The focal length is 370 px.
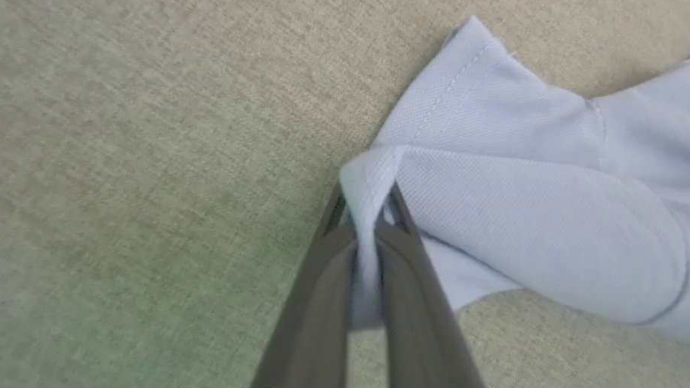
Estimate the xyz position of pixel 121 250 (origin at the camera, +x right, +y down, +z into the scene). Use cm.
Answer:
(-5.7, 1.4, 9.7)

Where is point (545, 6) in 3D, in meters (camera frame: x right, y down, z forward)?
(0.087, -0.081, 0.148)

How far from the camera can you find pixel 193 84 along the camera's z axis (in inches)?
4.01

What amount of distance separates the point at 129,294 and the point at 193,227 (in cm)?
2.2

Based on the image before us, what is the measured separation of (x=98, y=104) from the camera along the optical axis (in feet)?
0.310

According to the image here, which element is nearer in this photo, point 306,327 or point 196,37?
point 306,327

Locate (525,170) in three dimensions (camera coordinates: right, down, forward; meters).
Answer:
(0.060, -0.008, 0.122)

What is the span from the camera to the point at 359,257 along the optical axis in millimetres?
82

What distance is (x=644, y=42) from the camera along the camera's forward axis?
0.172 metres

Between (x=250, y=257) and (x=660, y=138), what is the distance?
178 millimetres

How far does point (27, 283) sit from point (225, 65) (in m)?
0.074

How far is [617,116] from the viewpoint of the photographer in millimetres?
150

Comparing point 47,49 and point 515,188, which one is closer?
point 47,49

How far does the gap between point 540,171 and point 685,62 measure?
14.1cm

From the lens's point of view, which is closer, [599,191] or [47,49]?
[47,49]

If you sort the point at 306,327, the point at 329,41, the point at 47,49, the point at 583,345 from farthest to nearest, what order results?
the point at 583,345 → the point at 329,41 → the point at 47,49 → the point at 306,327

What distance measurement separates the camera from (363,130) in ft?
0.387

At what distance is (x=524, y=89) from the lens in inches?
5.39

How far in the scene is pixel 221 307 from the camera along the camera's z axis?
105 mm

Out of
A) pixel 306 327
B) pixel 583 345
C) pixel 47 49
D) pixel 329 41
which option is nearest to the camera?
pixel 306 327

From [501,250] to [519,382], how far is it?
0.169 ft

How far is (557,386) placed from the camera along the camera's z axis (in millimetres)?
139
